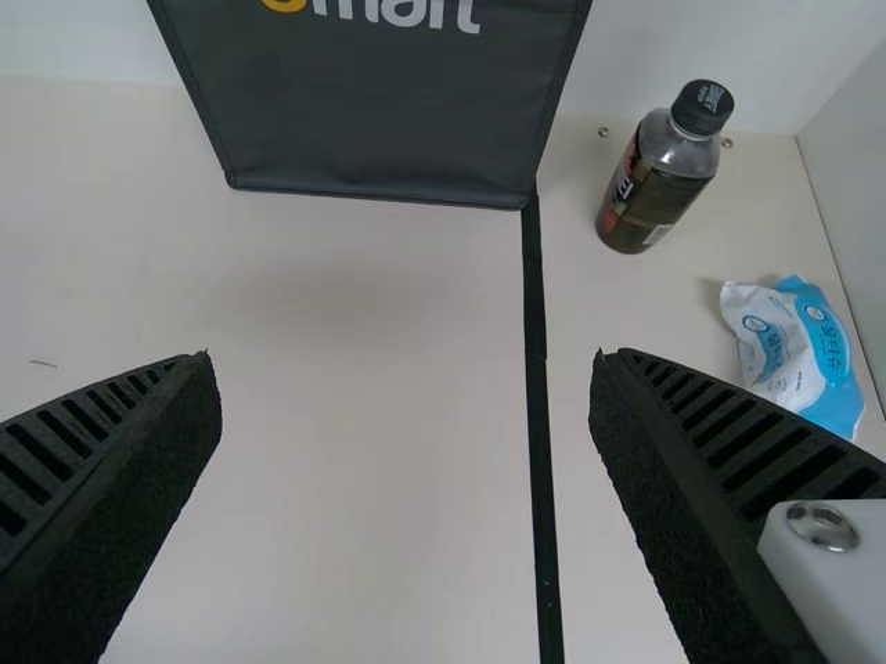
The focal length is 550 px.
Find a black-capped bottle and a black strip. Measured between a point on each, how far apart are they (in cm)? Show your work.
Black-capped bottle: at (656, 183), depth ≈ 43.1 cm
Black strip: at (537, 401), depth ≈ 45.7 cm
Gap across the image ≈ 19.9 cm
Depth gap = 45.7 - 43.1 = 2.6 cm
Total distance = √(gap across the image² + depth gap²) = √(19.9² + 2.6²) = 20.1 cm
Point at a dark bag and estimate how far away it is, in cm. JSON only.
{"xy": [374, 119], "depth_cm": 44.8}
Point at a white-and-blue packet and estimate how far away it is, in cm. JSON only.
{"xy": [789, 339], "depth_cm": 43.4}
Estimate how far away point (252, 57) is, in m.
0.396
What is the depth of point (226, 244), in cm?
49.9
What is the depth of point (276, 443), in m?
0.427
